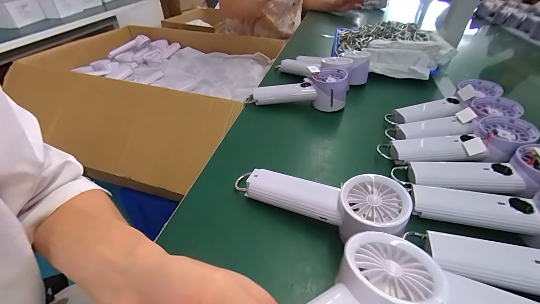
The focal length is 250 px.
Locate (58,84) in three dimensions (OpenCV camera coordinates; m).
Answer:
(-0.481, -0.153, 0.573)

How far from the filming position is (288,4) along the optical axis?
1010mm

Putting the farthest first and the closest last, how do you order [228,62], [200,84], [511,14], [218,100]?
[511,14] > [228,62] > [200,84] > [218,100]

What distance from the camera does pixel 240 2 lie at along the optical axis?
81.1 cm

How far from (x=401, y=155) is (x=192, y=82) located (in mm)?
631

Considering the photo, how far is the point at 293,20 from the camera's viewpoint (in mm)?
1134

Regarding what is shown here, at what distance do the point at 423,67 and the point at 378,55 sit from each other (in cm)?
10.8

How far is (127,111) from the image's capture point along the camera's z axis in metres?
0.585

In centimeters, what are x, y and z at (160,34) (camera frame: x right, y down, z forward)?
(-45.2, -48.3, 103.9)

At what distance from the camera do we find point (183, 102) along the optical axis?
54.7 cm

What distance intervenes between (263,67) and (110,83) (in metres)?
0.493

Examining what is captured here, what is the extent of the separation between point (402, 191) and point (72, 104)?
0.690m

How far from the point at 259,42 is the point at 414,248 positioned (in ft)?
2.783

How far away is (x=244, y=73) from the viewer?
82.9 cm

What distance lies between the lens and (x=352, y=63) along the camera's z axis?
51.7cm

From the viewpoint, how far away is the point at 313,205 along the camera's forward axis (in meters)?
0.265

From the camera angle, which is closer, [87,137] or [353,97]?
[353,97]

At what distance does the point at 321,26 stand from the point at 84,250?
1.055 metres

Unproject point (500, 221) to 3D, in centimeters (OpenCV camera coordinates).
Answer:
(24.0, 7.3, 26.2)

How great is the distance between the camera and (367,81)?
0.587 meters

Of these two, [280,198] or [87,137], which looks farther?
[87,137]

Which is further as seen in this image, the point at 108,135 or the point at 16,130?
the point at 108,135

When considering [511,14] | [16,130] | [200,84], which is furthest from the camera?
[511,14]
